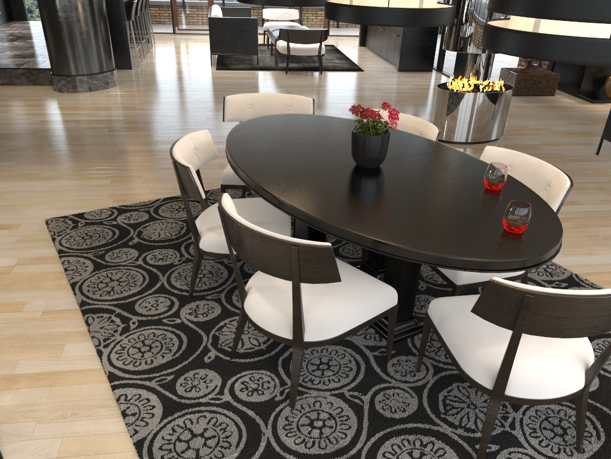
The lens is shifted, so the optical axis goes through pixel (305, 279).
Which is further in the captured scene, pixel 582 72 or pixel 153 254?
pixel 582 72

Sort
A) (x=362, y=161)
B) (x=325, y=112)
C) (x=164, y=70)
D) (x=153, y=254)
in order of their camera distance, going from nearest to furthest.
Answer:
(x=362, y=161) < (x=153, y=254) < (x=325, y=112) < (x=164, y=70)

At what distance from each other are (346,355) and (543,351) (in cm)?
90

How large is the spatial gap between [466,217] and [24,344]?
2123 mm

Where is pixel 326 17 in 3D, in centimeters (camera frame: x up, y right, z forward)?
(108, 9, 217)

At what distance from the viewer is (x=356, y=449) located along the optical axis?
2.04m

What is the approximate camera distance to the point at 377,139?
8.03 feet

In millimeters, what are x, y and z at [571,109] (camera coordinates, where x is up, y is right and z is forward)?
(2299, 3580, 7095)

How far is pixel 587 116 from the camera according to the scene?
6.78 m

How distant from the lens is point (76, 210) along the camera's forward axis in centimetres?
387

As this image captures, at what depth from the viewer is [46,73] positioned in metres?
7.27

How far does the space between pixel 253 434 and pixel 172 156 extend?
135 centimetres

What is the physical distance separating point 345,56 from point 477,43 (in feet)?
18.6

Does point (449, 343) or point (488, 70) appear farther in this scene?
point (488, 70)

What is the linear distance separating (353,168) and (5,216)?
2.65 metres

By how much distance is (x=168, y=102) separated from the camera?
22.1ft

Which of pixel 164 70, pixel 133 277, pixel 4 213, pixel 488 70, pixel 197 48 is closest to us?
pixel 133 277

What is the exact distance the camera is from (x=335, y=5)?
2085mm

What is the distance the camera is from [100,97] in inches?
269

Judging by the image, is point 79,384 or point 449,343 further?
point 79,384

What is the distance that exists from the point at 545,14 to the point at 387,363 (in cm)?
158

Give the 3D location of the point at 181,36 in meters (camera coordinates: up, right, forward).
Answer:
(5.59, -2.84, 12.10)

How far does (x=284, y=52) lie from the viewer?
335 inches
